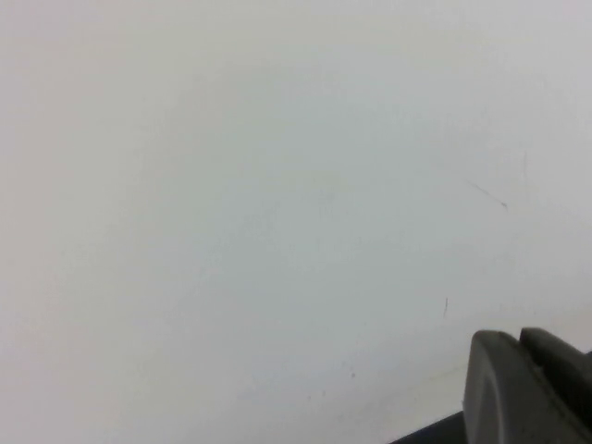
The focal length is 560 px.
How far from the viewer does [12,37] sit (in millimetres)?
406

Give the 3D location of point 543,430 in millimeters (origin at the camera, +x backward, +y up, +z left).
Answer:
(-78, -28, -34)

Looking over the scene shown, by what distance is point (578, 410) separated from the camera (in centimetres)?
9.0

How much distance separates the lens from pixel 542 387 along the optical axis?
0.294ft

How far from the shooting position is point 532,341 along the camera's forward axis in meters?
0.109

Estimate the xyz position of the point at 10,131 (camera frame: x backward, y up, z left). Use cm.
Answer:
(-42.0, 7.1, 21.2)

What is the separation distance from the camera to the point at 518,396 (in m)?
0.087

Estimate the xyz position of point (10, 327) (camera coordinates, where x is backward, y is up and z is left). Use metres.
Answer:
(-0.447, -0.079, 0.226)

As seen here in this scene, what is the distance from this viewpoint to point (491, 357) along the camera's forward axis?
0.102 metres

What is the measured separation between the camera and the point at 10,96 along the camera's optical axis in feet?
1.360

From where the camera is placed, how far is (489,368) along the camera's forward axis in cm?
10.1

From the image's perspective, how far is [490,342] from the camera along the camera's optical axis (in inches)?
4.21
